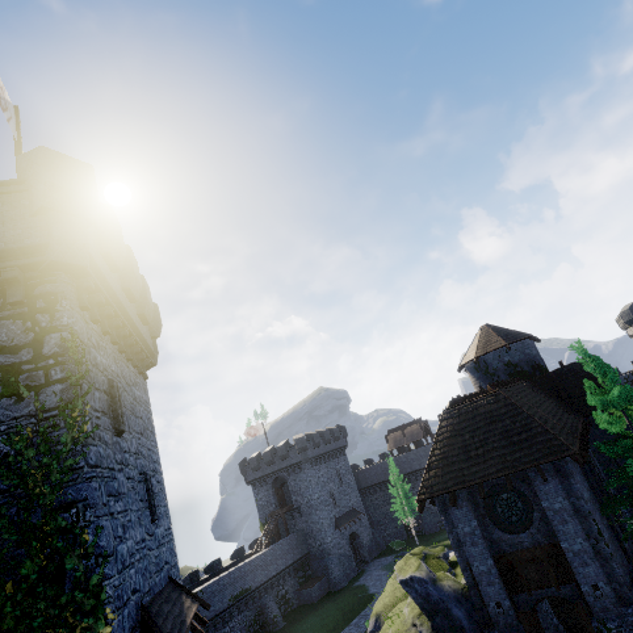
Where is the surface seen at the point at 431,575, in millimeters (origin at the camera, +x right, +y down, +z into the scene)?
(5307, 11646, 19447)

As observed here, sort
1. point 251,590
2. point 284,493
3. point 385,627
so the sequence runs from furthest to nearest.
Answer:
point 284,493
point 251,590
point 385,627

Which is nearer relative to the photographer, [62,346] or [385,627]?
[62,346]

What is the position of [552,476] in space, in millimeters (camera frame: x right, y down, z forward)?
(9443, 6313, 16414)

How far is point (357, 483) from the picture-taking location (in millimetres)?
65333

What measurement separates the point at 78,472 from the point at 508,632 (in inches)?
678

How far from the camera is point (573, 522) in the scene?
627 inches

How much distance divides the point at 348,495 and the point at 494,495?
145ft

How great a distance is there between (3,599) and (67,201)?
341 inches

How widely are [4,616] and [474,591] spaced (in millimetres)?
16640

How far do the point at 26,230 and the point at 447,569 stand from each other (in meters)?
28.2

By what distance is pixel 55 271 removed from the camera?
36.9ft

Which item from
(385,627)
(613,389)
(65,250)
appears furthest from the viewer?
(385,627)

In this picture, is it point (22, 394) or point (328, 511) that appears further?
point (328, 511)

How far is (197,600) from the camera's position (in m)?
15.6

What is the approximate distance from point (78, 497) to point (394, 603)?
2188 cm

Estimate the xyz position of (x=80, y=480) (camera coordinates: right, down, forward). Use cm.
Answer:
(-496, 344, 973)

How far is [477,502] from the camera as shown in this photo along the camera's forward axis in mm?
18243

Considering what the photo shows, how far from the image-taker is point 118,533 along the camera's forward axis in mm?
10837

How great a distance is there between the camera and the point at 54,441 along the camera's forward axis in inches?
387

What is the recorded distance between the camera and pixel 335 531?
5375 centimetres

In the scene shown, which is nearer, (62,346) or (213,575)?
(62,346)

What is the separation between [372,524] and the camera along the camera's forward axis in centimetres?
6410
